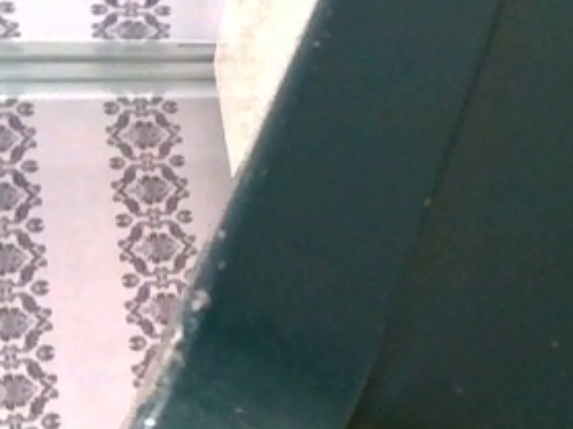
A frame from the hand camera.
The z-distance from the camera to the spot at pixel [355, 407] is 6.7 cm.
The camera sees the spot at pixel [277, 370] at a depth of 6.5 cm.
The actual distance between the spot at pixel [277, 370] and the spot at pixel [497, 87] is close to 3.5 cm.
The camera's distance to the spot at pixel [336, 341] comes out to 6.6 cm.
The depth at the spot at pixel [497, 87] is 7.7 cm.
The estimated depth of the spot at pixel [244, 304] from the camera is 6.4 cm.
